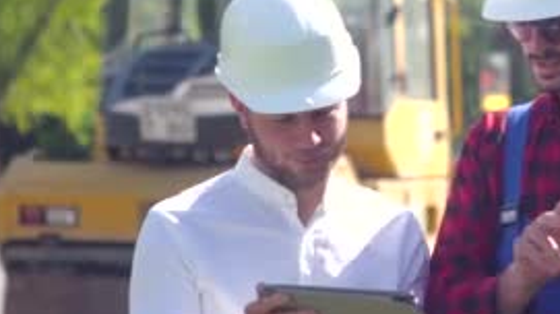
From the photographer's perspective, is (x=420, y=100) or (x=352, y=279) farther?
(x=420, y=100)

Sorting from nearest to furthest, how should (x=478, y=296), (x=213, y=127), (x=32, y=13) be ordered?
(x=478, y=296) < (x=213, y=127) < (x=32, y=13)

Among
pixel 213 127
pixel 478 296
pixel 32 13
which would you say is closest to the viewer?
pixel 478 296

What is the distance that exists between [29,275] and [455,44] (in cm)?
266

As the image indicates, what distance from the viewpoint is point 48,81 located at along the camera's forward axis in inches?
1914

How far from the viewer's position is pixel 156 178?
1109 cm

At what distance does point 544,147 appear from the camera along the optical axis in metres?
3.89

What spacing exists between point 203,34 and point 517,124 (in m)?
7.75

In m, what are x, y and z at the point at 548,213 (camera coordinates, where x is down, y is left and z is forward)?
(0.09, -0.42, 3.60)

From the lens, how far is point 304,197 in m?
4.05

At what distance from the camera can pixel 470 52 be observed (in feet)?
131

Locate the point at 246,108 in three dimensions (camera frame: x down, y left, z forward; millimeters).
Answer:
(-84, 57, 3998)

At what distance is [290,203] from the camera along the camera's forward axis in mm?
4028

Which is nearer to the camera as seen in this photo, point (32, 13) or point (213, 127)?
point (213, 127)

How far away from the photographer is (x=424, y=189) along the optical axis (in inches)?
458

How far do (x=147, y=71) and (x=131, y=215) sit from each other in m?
1.03

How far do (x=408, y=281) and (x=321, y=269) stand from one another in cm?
17

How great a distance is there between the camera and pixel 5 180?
11.3m

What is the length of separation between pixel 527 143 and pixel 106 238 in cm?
712

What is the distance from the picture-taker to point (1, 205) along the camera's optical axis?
11166mm

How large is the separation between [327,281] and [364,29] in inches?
295

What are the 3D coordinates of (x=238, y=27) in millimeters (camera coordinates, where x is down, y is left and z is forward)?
(-226, 72, 4036)

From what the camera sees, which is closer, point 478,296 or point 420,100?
point 478,296
